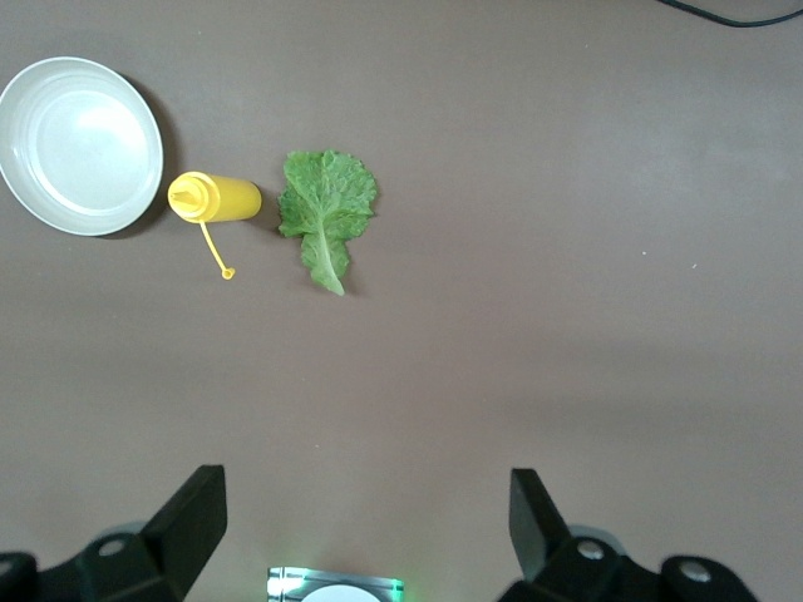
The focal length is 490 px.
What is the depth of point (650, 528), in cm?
67.0
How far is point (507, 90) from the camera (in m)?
0.56
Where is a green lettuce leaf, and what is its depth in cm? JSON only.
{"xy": [328, 197], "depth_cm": 57.3}
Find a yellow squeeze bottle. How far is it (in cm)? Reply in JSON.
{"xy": [202, 197], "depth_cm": 44.7}
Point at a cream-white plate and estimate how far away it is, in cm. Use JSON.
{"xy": [82, 157], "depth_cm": 58.3}
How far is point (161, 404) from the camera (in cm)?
65.3
